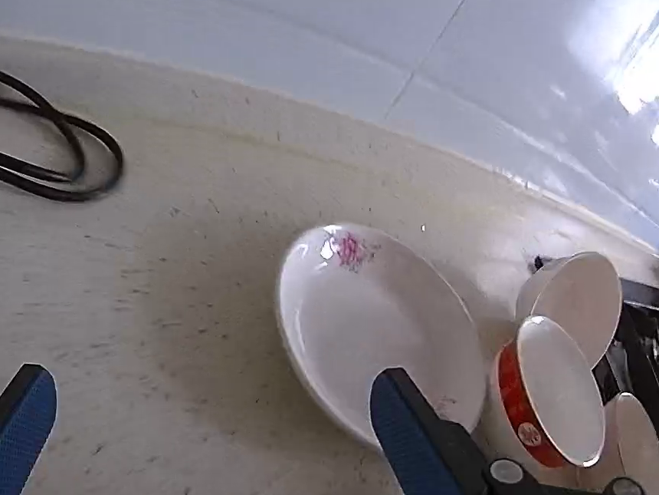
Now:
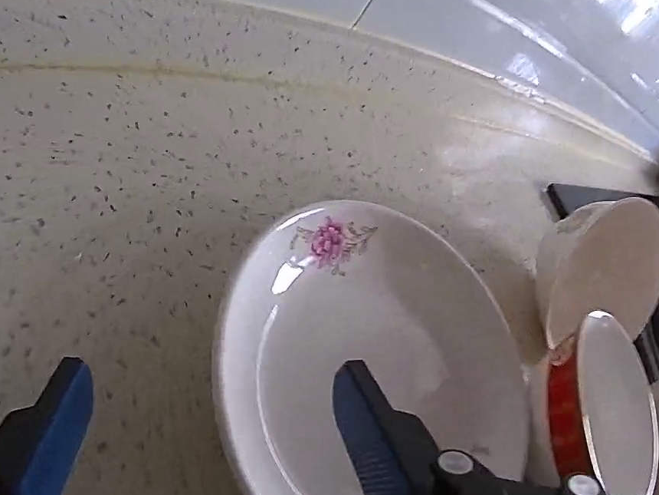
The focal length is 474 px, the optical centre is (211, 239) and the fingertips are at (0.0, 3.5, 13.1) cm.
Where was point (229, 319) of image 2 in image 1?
[283, 280]
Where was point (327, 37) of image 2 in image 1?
[364, 130]
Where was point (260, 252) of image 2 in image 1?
[301, 245]
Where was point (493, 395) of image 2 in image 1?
[459, 366]
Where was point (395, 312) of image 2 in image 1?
[392, 302]
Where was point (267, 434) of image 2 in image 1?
[303, 348]
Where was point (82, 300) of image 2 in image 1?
[198, 254]
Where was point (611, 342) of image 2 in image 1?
[561, 347]
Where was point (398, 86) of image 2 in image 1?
[417, 170]
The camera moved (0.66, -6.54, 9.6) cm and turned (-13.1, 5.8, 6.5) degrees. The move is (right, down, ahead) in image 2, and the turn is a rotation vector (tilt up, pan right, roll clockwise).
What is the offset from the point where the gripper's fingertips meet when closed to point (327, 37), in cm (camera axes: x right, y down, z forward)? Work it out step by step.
In image 1: (364, 130)
Lens distortion: too large to triangulate
Estimated depth ≈ 22.5 cm
Right of the camera ≈ 6.0 cm
Down from the camera ≈ -10.5 cm
Offset = (right, down, depth) - fingertips = (6.0, -10.5, 22.5) - (0.0, 3.5, 13.1) = (6.0, -14.0, 9.4) cm
Between the fingers? no
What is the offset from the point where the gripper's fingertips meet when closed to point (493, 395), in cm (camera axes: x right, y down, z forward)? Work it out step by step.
In image 1: (459, 366)
Lens distortion: large, but it mostly cancels out here
Corrected for the turn = (459, 366) rotated by (13.1, -5.8, -6.5) degrees = (401, 228)
Disparity in y = 228 - 395 = -167 px
Pixels from centre = 228 - 239 = -11 px
Depth = (focal length · move down - pixels from centre · move ahead) / disparity = (474 · (-6.54) - (-11) · 9.6) / (-167) = (-3099.96 - (-105.6)) / (-167) = -2994.36 / (-167) = 17.9 cm
Right of the camera ≈ 12.8 cm
Down from the camera ≈ 7.0 cm
Offset = (right, down, depth) - fingertips = (12.8, 7.0, 17.9) - (0.0, 3.5, 13.1) = (12.8, 3.5, 4.8) cm
Between the fingers? no
